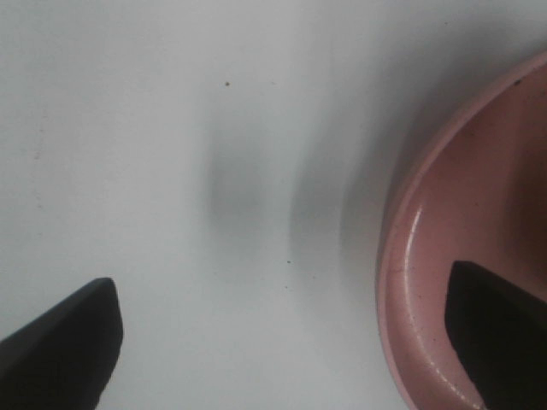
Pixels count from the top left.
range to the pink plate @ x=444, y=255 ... 181 mm.
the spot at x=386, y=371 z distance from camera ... 203 mm.
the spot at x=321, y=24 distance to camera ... 166 mm.
